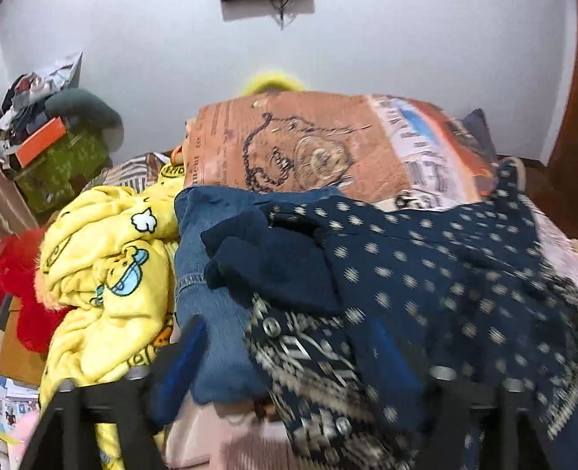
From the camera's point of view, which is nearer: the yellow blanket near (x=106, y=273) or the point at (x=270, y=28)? The yellow blanket near (x=106, y=273).
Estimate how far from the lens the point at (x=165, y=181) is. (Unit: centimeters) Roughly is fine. Approximately 45 cm.
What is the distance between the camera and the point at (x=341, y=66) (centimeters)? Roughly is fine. Approximately 112 cm.
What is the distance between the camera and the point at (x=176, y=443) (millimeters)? Approximately 210 mm.
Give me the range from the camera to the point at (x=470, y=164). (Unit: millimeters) Approximately 493 mm.
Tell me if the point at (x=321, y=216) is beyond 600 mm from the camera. No.
